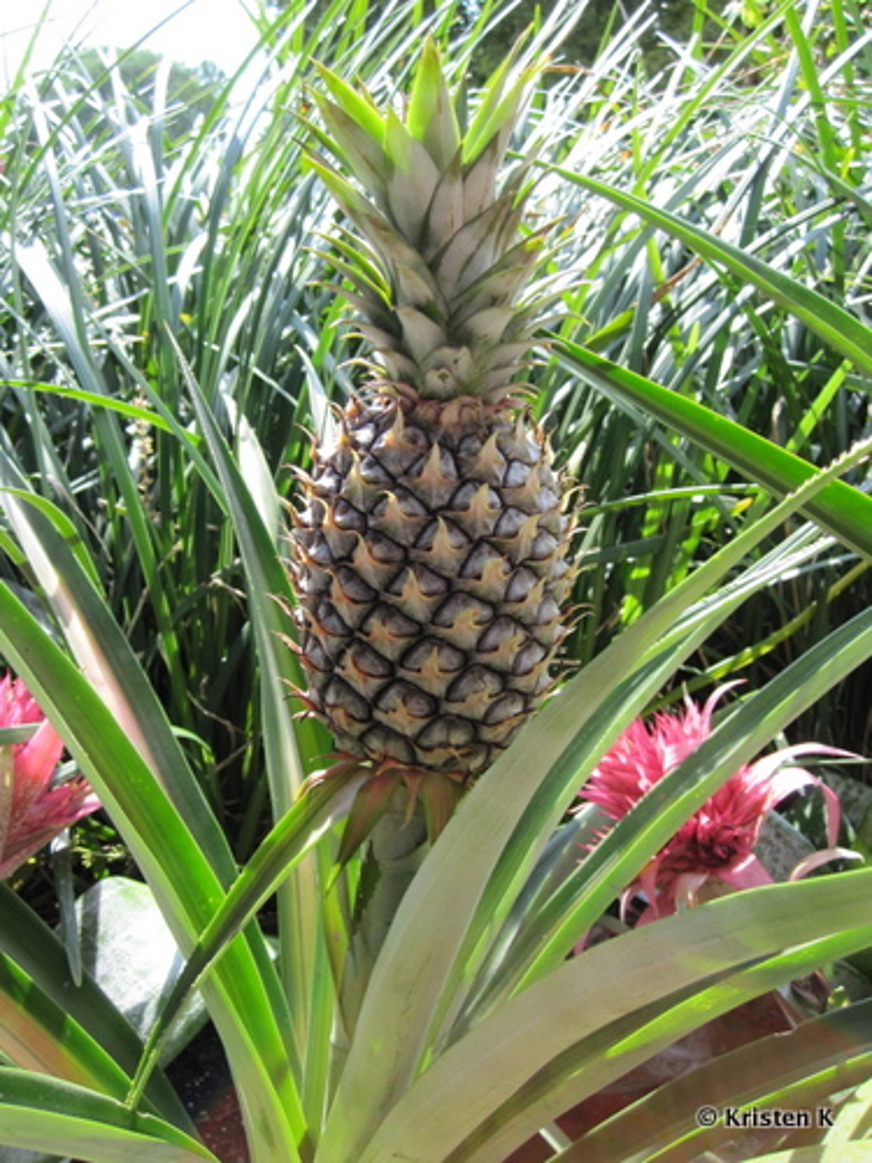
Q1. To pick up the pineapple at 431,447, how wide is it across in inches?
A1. 3.6 inches

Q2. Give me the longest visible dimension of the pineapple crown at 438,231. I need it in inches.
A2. 5.6 inches

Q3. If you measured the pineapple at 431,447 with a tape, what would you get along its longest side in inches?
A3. 12.1 inches

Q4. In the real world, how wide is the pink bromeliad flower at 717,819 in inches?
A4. 5.2 inches

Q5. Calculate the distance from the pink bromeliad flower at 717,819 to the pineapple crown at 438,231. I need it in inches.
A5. 12.4 inches

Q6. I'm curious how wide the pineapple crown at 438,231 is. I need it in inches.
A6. 3.4 inches

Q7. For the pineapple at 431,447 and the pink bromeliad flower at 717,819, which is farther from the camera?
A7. The pink bromeliad flower

